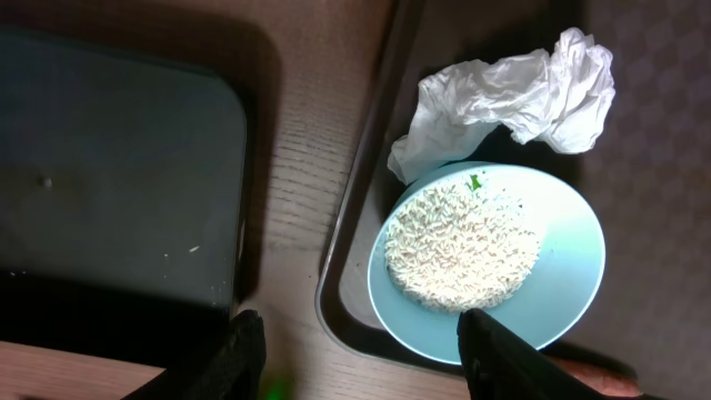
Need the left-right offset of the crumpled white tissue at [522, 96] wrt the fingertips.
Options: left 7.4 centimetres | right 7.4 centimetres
right 7.4 centimetres
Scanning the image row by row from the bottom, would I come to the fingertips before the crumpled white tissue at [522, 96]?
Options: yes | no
yes
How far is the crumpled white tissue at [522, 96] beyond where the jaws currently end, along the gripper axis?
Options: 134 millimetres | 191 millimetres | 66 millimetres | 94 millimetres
94 millimetres
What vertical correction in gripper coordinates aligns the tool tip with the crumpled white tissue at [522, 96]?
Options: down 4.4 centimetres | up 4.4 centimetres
up 4.4 centimetres
